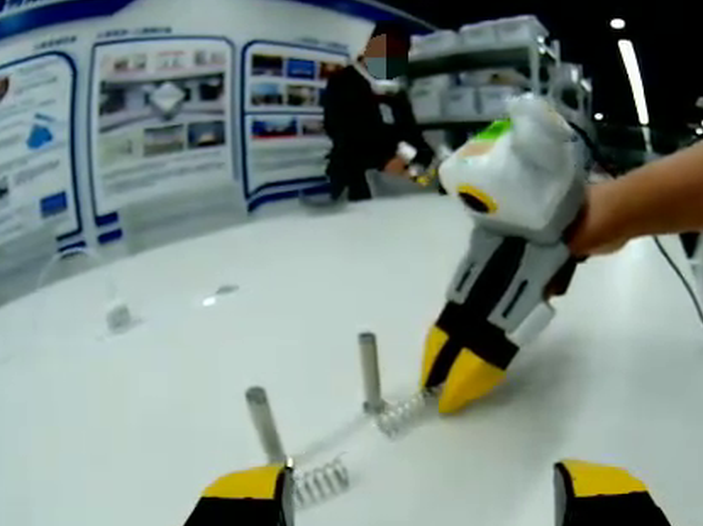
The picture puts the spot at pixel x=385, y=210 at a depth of 114 centimetres.
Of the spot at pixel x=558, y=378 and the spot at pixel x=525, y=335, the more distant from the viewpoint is the spot at pixel x=558, y=378.
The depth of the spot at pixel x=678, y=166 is 17 centimetres.
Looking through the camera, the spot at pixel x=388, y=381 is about 27 centimetres away.
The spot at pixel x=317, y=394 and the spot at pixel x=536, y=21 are 268 centimetres apart.
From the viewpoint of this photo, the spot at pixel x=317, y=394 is 26 centimetres away.
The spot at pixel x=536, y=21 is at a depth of 182 centimetres.
